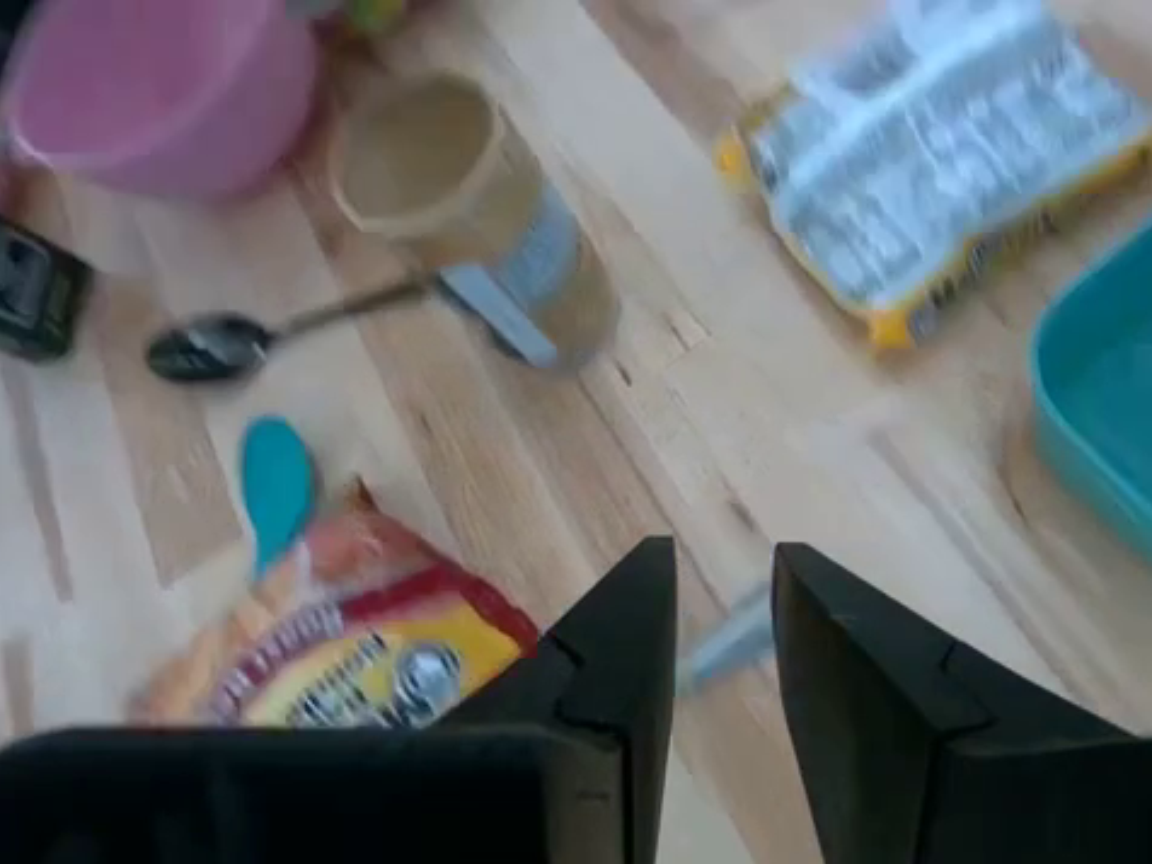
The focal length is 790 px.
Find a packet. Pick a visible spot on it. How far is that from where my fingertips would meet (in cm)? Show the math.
Where the fingertips would meet: pixel (730, 574), depth: about 10.9 cm
Packet: pixel (952, 131), depth: about 26.2 cm
Forward = object depth - fingertip depth = 26.2 - 10.9 = 15.3 cm
Right of the fingertips: about 8.9 cm
Down from the fingertips: about -12.2 cm
Distance = sqrt(forward^2 + right^2 + down^2) = sqrt(15.3^2 + 8.9^2 + (-12.2)^2) = 21.5 cm
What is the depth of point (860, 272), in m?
0.27
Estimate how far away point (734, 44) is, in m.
0.36
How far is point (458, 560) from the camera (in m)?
0.31
